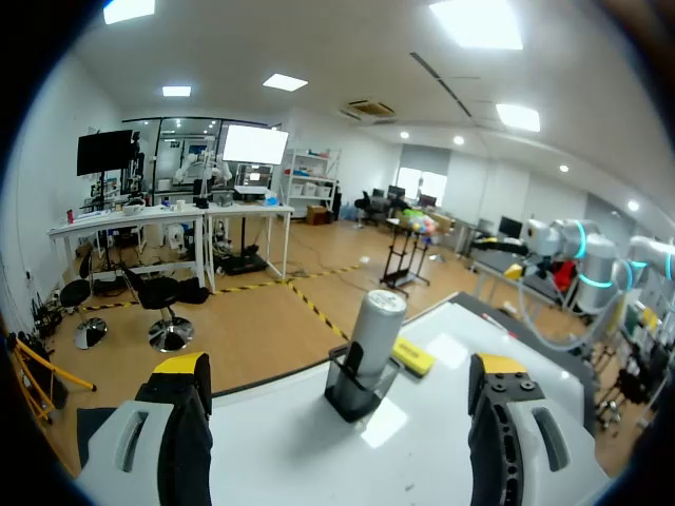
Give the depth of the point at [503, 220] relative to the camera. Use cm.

353.5 cm

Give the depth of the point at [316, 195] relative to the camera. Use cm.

469.5 cm

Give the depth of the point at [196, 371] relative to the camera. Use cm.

7.7 cm

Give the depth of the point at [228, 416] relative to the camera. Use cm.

22.5 cm

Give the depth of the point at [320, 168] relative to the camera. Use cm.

476.8 cm

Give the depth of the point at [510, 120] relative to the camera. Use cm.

200.4 cm

